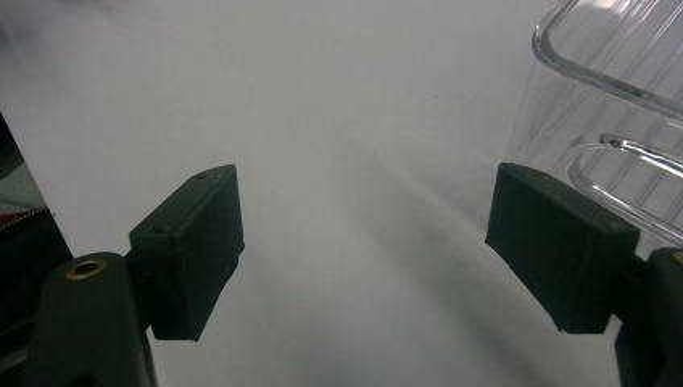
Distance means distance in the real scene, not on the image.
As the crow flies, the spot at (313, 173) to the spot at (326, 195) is 1.4 cm.
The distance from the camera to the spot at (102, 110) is 22.9 cm.
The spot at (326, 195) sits 16.3 cm from the camera.
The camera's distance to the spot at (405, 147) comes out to 16.2 cm.
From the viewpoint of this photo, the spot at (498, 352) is 12.2 cm away.
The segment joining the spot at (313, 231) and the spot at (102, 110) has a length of 17.6 cm.
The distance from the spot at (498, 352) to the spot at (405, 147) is 9.0 cm.
